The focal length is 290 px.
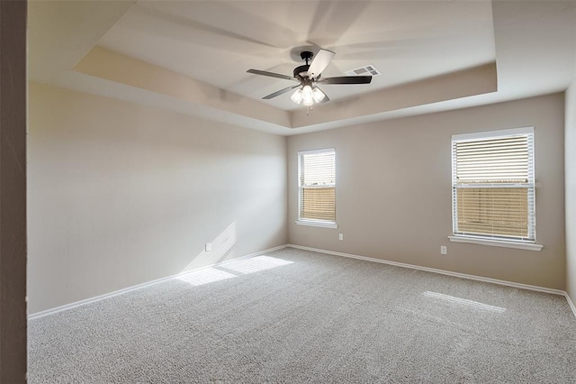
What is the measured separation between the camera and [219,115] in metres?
4.46

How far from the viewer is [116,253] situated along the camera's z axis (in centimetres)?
360

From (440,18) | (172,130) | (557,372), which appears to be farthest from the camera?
(172,130)

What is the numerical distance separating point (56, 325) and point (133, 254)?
112 centimetres

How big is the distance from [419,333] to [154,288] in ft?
10.4

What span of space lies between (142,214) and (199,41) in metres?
2.32

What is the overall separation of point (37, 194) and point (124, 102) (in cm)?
147

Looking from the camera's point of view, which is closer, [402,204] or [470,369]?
[470,369]

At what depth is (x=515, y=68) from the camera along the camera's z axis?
2.78 m

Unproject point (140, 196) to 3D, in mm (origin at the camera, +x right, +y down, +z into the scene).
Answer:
(-1971, 54, 3842)

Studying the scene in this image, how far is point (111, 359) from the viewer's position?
2.23m

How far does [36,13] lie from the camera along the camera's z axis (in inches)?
77.0

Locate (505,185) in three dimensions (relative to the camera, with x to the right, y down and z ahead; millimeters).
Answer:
(2894, -90, 3818)

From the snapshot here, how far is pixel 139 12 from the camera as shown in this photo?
235cm

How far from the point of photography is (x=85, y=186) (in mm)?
3344

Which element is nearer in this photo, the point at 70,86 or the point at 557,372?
the point at 557,372

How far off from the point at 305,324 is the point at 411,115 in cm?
350

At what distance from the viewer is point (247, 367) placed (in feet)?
6.99

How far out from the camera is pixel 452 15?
2.41 meters

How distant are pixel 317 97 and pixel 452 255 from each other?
3.04 meters

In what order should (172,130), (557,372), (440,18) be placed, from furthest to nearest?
(172,130) > (440,18) > (557,372)

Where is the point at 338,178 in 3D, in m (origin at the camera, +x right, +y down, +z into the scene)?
(0.97, -0.27, 5.46)

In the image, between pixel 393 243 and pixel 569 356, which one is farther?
pixel 393 243
